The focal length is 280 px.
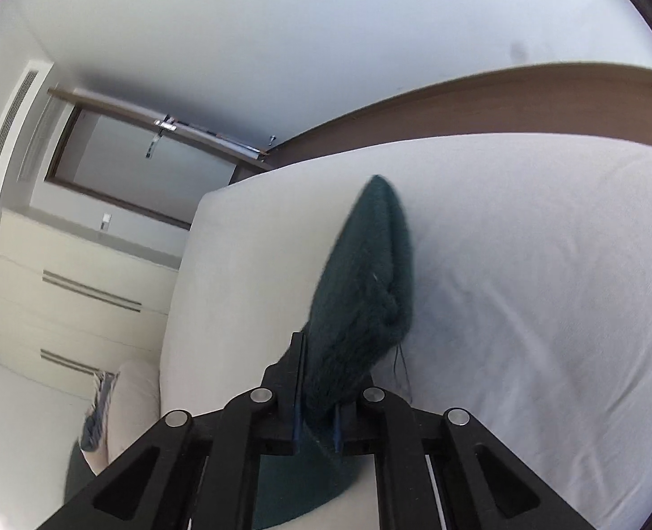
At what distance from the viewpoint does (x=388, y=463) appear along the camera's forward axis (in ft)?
0.187

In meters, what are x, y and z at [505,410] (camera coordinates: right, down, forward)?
(0.082, 0.065, 0.095)

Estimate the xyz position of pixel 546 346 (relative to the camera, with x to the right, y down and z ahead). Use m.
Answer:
(0.096, 0.034, 0.090)

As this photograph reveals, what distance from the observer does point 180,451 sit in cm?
5.9

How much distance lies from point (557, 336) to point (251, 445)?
124 mm

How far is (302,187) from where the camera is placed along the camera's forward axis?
0.324 meters

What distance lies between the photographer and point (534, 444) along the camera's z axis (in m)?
0.076

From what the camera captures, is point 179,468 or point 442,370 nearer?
point 179,468

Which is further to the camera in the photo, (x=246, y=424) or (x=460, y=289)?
(x=460, y=289)

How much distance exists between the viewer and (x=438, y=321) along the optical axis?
141mm

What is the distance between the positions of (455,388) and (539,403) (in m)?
0.046

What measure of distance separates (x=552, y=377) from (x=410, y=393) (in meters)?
0.080

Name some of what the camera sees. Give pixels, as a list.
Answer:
- sleeve cuff [368,286]

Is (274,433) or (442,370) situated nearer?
(274,433)

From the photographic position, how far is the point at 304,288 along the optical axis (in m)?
0.261

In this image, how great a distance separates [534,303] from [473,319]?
0.033 metres

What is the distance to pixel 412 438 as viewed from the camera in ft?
0.214

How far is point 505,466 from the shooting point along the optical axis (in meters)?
0.051
